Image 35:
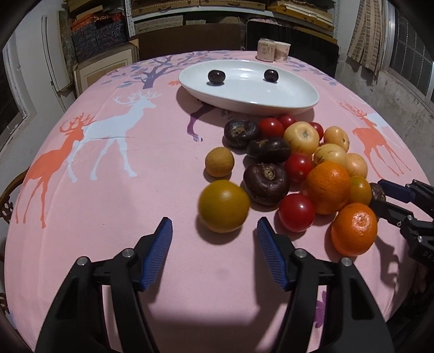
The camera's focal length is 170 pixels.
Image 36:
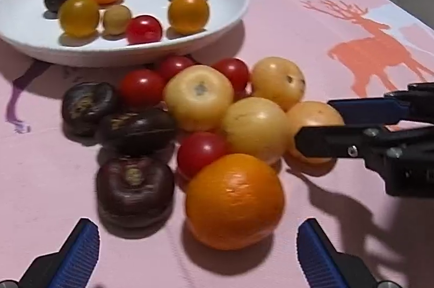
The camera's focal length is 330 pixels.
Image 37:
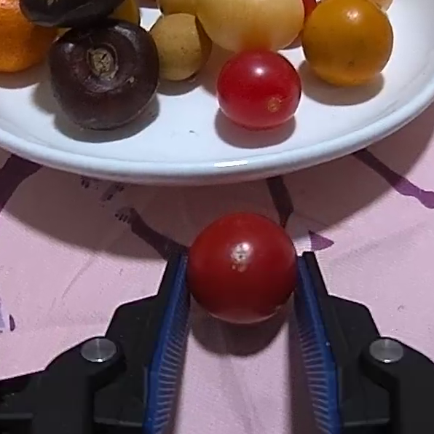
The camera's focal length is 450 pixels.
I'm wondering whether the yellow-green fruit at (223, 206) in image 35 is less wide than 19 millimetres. No
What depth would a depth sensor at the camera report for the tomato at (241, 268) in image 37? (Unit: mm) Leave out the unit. 107
